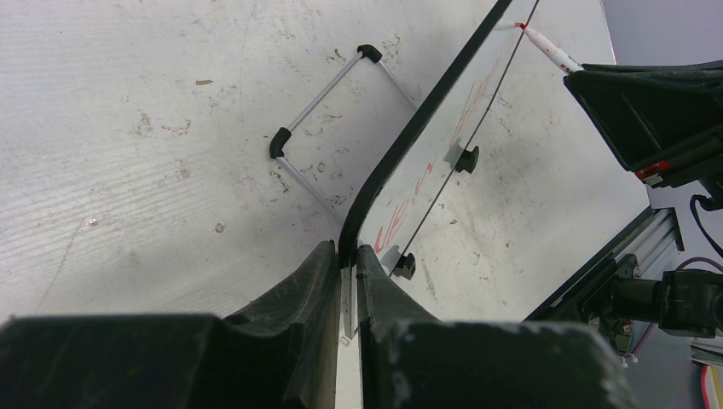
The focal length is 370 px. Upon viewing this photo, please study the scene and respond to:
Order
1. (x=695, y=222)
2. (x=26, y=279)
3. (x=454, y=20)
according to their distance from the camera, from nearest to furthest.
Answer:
(x=26, y=279) → (x=454, y=20) → (x=695, y=222)

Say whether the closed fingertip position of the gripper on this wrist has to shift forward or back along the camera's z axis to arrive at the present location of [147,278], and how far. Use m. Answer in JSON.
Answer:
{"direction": "forward", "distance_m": 0.096}

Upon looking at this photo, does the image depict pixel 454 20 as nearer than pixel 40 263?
No

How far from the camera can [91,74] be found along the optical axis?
0.784 feet

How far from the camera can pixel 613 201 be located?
61.2 centimetres

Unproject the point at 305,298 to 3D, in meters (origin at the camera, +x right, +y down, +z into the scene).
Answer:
(-0.013, 0.021, 0.087)

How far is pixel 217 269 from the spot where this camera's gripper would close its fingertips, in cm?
15.8

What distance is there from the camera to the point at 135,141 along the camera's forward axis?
0.817 ft

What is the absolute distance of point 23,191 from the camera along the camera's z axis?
21.6 centimetres

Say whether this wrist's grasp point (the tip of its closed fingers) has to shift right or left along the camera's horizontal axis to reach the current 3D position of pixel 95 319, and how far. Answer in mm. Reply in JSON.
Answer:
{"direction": "left", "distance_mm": 20}

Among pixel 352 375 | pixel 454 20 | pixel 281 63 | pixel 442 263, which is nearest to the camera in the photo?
pixel 352 375

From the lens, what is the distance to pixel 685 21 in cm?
62.7

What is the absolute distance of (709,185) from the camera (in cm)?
25.2

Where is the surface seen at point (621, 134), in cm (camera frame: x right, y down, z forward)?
(19.1, -5.5, 26.6)

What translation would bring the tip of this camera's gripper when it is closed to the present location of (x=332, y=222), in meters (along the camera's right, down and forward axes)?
(-0.018, -0.005, 0.175)

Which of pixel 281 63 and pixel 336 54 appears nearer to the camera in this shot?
pixel 281 63

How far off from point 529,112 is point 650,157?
264 millimetres

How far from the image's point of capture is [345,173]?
33.6 centimetres

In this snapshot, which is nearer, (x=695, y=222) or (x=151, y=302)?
(x=151, y=302)

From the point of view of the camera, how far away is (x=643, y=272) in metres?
0.645

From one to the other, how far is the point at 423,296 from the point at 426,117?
0.882 ft

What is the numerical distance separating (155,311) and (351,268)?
7.09 inches

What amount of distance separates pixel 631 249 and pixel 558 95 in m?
0.303

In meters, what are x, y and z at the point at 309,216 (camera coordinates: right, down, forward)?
(-0.043, 0.006, 0.313)

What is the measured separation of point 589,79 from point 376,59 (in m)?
0.187

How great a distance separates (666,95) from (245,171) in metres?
0.300

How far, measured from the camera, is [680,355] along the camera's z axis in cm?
69.2
